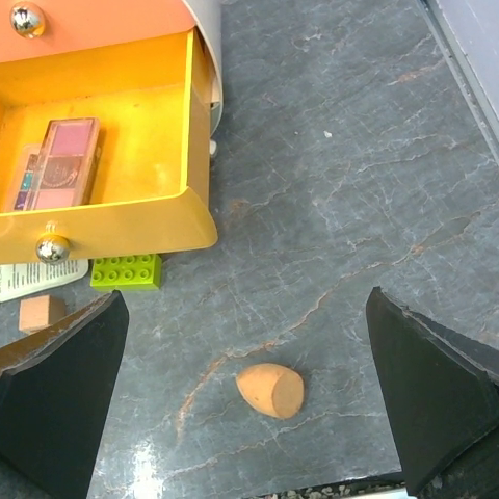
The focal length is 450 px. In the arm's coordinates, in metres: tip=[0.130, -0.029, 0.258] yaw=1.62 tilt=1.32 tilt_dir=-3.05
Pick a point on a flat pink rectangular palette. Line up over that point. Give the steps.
Flat pink rectangular palette: pixel (60, 157)
Spot straight below the gripper: (300, 392)
Error right in the picture ≈ -0.181 m
Error up in the picture ≈ 0.179 m
Picture right, in the arm's axes = (cos(yaw), sin(yaw)) = (cos(1.62), sin(1.62)) = (-0.049, 0.999)
Picture up, in the arm's axes = (-sin(yaw), cos(yaw)) = (-0.999, -0.049)
Move = error right × picture right + error up × picture up = -0.181 × (-0.049, 0.999) + 0.179 × (-0.999, -0.049) = (-0.170, -0.190) m
New position = tip + move = (0.130, -0.029) + (-0.170, -0.190) = (-0.040, -0.219) m
Distance to move = √((-0.170)² + (-0.190)²) = 0.255 m
Already lined up (within 0.02 m)? 0.255 ≥ 0.02, so no
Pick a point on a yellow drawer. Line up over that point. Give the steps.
Yellow drawer: pixel (125, 220)
Spot straight below the gripper: (300, 392)
Error right in the picture ≈ -0.101 m
Error up in the picture ≈ 0.096 m
Picture right, in the arm's axes = (cos(yaw), sin(yaw)) = (cos(1.62), sin(1.62)) = (-0.049, 0.999)
Picture up, in the arm's axes = (-sin(yaw), cos(yaw)) = (-0.999, -0.049)
Move = error right × picture right + error up × picture up = -0.101 × (-0.049, 0.999) + 0.096 × (-0.999, -0.049) = (-0.091, -0.106) m
New position = tip + move = (0.130, -0.029) + (-0.091, -0.106) = (0.039, -0.135) m
Distance to move = √((-0.091)² + (-0.106)²) = 0.140 m
Already lined up (within 0.02 m)? 0.140 ≥ 0.02, so no
